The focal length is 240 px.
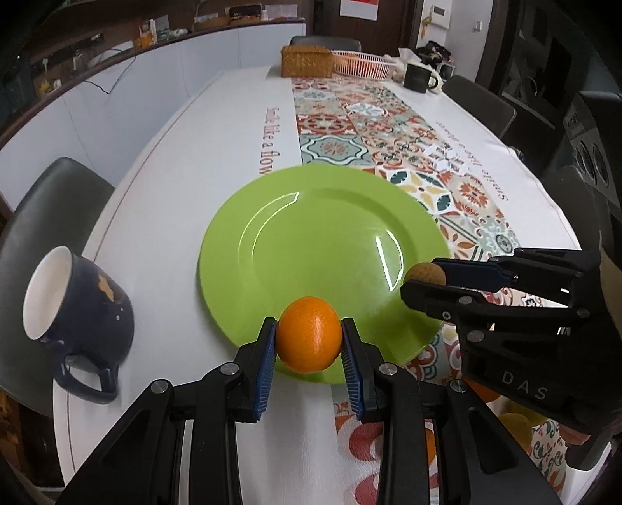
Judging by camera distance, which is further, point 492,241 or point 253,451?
point 492,241

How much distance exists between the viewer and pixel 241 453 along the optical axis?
0.405 feet

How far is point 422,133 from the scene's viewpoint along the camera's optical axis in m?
0.377

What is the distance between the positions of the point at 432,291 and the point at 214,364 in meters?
0.156

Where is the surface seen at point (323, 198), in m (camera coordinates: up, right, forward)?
(0.069, 0.016, 0.244)

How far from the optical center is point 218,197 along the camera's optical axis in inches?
10.03

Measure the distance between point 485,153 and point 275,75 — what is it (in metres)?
0.661

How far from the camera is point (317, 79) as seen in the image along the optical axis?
0.568 m

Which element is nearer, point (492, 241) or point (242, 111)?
point (492, 241)

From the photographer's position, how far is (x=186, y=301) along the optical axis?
186 millimetres

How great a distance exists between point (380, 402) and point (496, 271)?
0.103 m

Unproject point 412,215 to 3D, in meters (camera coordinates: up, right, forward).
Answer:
(0.049, 0.105, 0.221)

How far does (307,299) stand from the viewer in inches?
4.56

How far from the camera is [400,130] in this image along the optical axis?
0.373 m

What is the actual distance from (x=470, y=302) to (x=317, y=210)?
17.4 centimetres

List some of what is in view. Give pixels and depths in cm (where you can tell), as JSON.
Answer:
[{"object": "green plate", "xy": [323, 249], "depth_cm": 21.1}, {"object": "dark blue mug", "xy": [78, 307]}, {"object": "orange", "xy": [310, 339], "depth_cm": 10.0}, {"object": "white table", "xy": [163, 202], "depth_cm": 25.3}]

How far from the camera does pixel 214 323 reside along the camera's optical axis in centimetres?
17.6

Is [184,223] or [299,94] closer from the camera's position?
[184,223]
